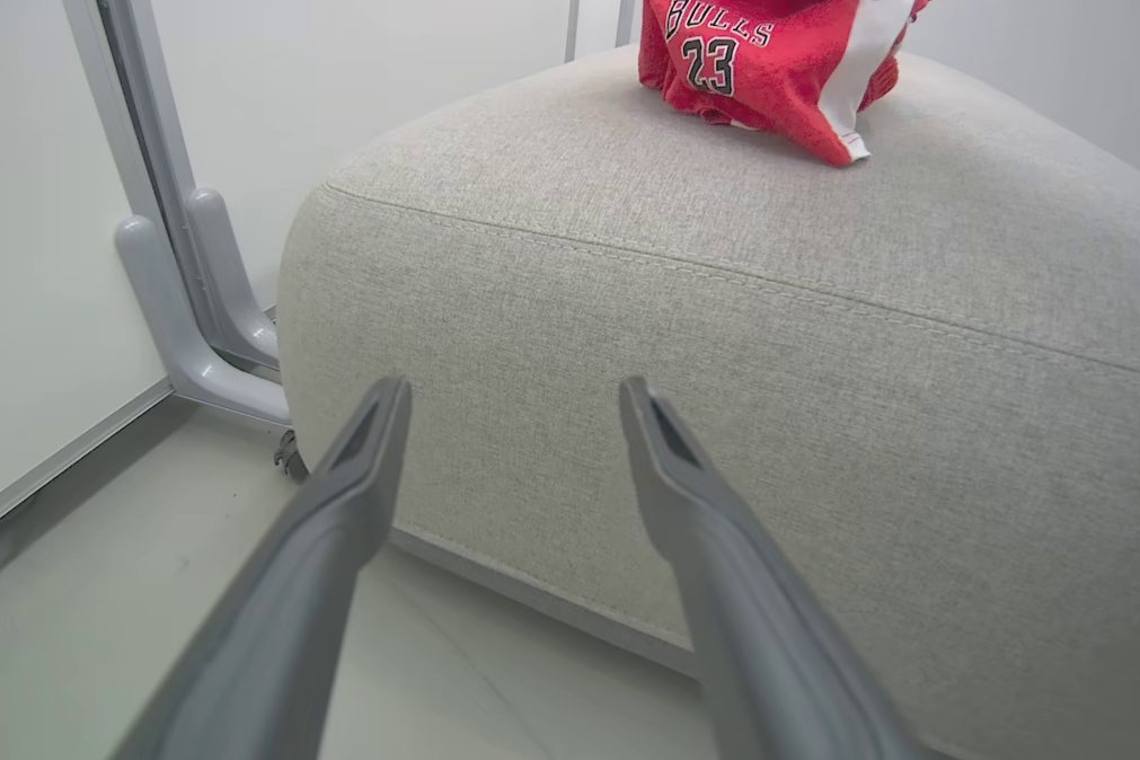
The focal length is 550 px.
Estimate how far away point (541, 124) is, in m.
0.323
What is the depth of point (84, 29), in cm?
40.0
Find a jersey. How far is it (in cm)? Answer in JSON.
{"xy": [748, 65], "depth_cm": 26.6}
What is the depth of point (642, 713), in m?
0.394
